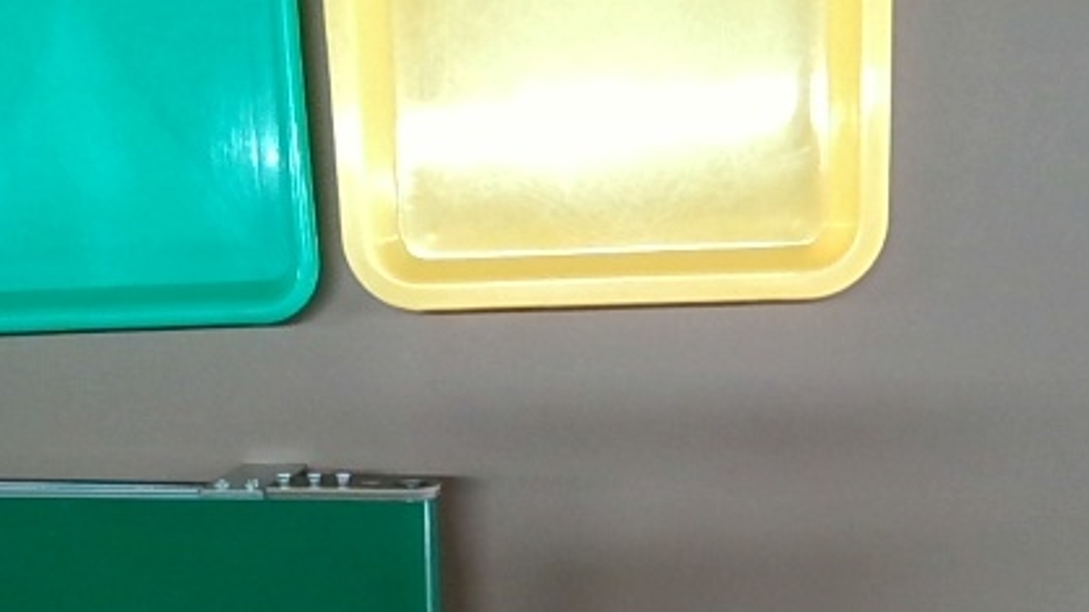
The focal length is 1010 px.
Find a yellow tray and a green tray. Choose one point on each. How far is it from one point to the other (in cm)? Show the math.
Yellow tray: pixel (608, 22), depth ≈ 49.2 cm
Green tray: pixel (45, 1), depth ≈ 50.9 cm
Difference in the image plane ≈ 28.7 cm
Depth difference = 50.9 - 49.2 = 1.7 cm
Total distance = sqrt(difference in the image plane^2 + depth difference^2) = sqrt(28.7^2 + 1.7^2) = 28.8 cm
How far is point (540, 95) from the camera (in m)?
0.50
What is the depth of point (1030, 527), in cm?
52.5
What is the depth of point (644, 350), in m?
0.52
